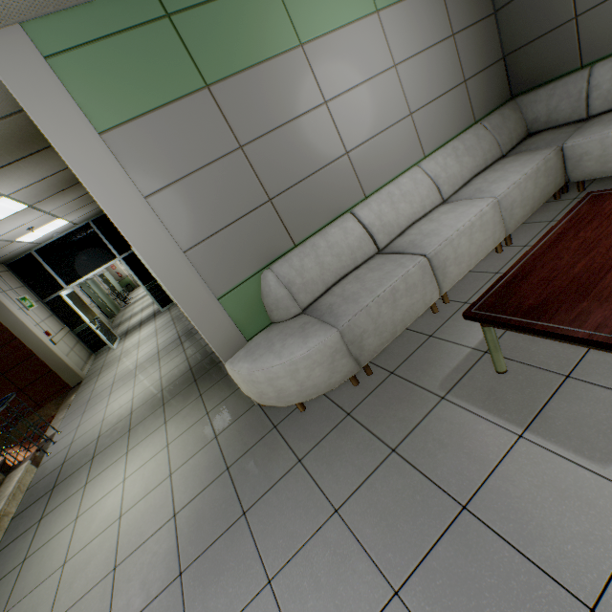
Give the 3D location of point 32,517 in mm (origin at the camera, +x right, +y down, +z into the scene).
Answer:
(-3029, 2350, 3395)

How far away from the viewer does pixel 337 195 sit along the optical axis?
125 inches

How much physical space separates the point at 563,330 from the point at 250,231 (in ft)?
7.76

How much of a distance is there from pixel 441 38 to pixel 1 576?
7.07 metres

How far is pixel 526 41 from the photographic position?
3.73 meters

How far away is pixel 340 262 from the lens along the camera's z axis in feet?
9.88

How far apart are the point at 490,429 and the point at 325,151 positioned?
108 inches

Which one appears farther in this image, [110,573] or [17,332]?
[17,332]

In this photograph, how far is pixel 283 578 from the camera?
165cm

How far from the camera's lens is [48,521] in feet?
10.5

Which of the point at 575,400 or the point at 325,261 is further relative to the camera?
the point at 325,261

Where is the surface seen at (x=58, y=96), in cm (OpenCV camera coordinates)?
(-168, -143, 208)

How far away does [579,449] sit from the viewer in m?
1.49

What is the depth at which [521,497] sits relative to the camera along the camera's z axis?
1442 millimetres

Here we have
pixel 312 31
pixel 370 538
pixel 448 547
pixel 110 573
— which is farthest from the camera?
pixel 312 31

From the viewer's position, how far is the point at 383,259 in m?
2.95

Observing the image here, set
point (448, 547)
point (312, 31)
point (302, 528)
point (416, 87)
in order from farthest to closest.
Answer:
point (416, 87) → point (312, 31) → point (302, 528) → point (448, 547)

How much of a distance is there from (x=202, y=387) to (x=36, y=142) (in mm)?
3353

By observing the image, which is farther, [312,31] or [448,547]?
[312,31]

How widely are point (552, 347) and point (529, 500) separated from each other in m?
1.05

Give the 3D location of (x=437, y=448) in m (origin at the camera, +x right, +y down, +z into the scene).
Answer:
(0.79, 0.85, 1.83)

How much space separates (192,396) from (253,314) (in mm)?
1745

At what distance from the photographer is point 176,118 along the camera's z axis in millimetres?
2434
